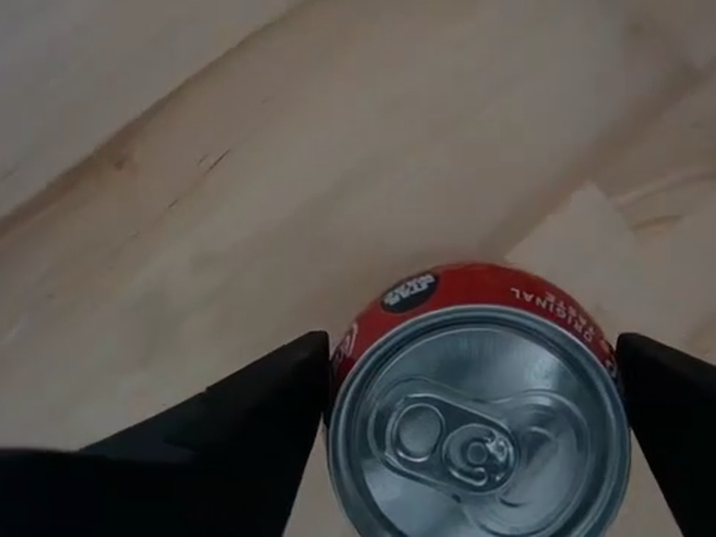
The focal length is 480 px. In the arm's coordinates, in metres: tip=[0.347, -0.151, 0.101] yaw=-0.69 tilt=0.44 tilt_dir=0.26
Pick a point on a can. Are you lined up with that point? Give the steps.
Can: pixel (476, 410)
Spot straight below the gripper: (476, 357)
Error right in the image ~ -0.007 m
Error up in the image ~ -0.007 m
Image right, in the arm's axes = (cos(yaw), sin(yaw)) = (cos(-0.69), sin(-0.69)) = (0.771, -0.637)
Image up, in the arm's axes = (-sin(yaw), cos(yaw)) = (0.637, 0.771)
Move = error right * image right + error up * image up = -0.007 * (0.771, -0.637) + (-0.007) * (0.637, 0.771) = (-0.010, -0.001) m
New position = tip + move = (0.347, -0.151) + (-0.010, -0.001) = (0.337, -0.152) m
Length of the move = sqrt((-0.010)**2 + (-0.001)**2) = 0.010 m
Lined up (within 0.02 m)? 0.010 < 0.02, so yes
